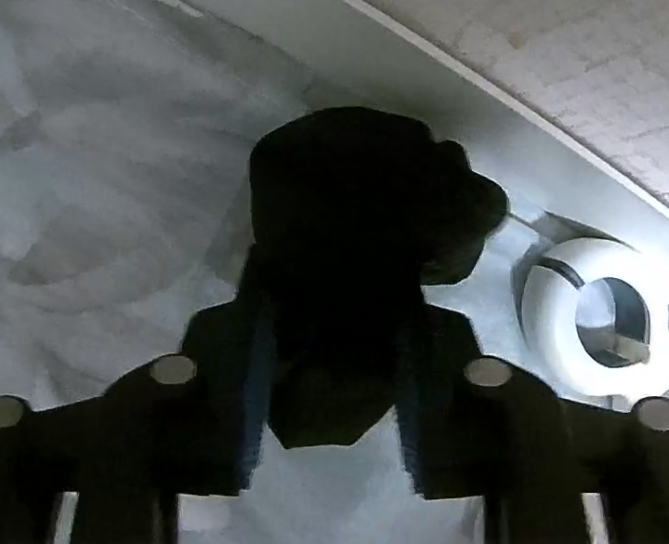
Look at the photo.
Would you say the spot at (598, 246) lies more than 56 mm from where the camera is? Yes.
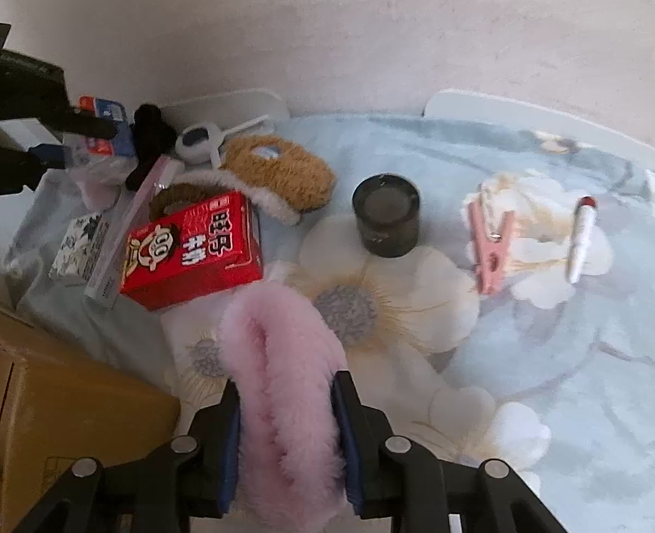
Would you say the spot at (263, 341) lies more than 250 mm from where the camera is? No.
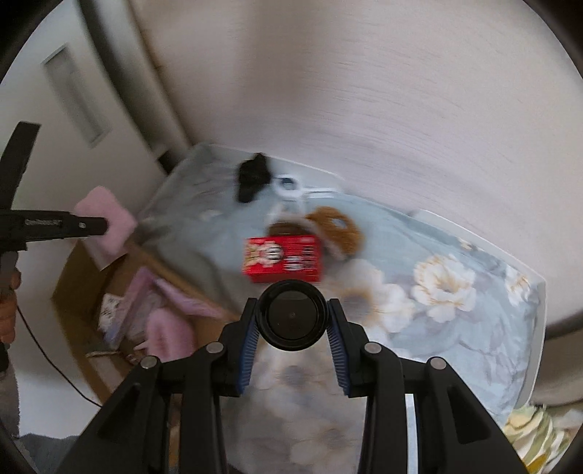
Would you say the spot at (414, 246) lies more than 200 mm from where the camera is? Yes.
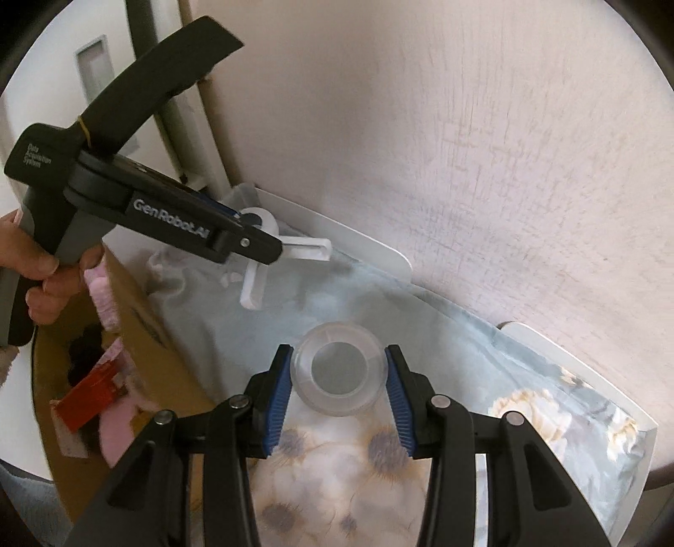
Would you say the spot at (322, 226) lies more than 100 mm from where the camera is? Yes.
